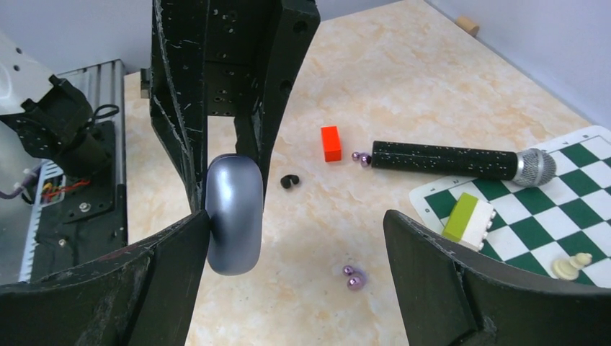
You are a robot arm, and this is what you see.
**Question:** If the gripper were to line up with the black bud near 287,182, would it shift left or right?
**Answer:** left

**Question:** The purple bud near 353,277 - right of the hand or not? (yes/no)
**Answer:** yes

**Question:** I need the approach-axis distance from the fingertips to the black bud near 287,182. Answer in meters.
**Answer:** 0.199 meters

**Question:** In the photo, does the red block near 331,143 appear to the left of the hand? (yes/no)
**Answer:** no

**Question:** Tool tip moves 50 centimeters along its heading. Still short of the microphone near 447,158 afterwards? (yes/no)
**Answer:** no

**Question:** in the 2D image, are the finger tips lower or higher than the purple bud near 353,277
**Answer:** higher

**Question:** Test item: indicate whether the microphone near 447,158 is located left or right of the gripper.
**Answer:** right

